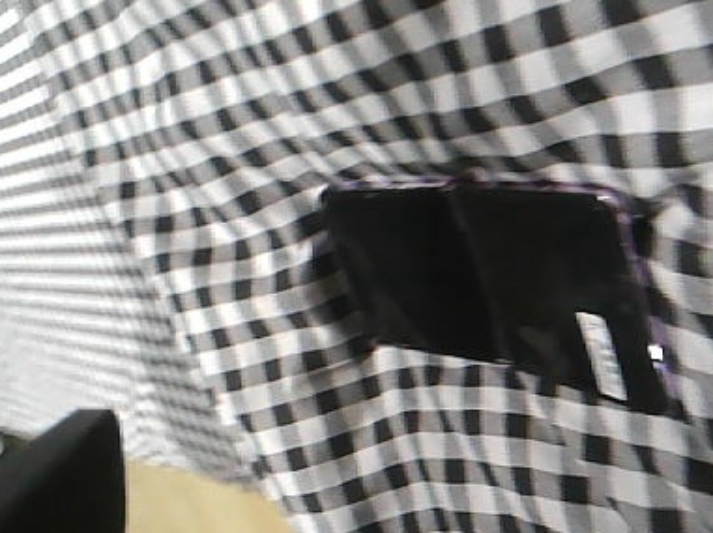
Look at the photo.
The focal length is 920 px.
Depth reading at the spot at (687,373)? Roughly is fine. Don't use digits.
twenty-six centimetres
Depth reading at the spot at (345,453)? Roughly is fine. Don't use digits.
forty-one centimetres
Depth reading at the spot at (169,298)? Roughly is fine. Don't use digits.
forty-four centimetres
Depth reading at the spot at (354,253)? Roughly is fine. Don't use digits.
thirty-nine centimetres
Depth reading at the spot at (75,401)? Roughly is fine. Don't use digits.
one hundred two centimetres
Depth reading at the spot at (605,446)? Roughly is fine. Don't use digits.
thirty centimetres
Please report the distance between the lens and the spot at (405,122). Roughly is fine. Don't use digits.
thirty centimetres
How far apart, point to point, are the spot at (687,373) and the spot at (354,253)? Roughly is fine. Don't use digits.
sixteen centimetres
